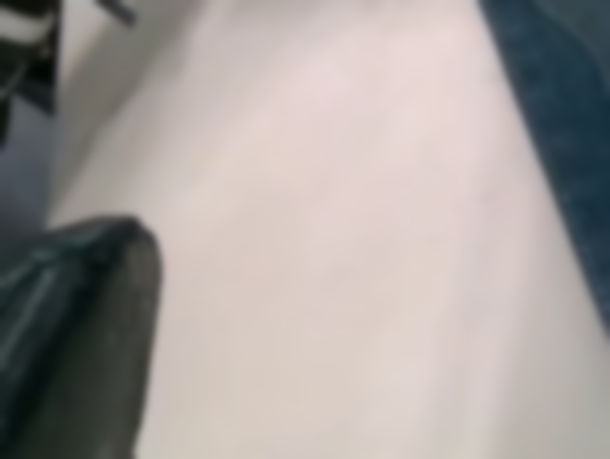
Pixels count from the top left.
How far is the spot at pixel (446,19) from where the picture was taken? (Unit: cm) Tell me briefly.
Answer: Somewhere near 32.5 cm.
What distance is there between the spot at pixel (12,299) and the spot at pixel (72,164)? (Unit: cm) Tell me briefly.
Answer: Somewhere around 39.9 cm.
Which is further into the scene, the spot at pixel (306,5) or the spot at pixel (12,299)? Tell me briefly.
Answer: The spot at pixel (306,5) is the farther one.
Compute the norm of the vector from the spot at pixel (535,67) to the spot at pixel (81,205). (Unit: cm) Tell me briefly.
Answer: approx 25.3 cm
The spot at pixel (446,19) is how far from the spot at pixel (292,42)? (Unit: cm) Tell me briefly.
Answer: Straight line: 8.1 cm.
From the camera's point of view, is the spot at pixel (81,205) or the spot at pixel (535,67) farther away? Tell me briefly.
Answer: The spot at pixel (81,205).
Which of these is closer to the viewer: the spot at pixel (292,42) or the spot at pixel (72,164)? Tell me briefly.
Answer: That would be the spot at pixel (292,42).
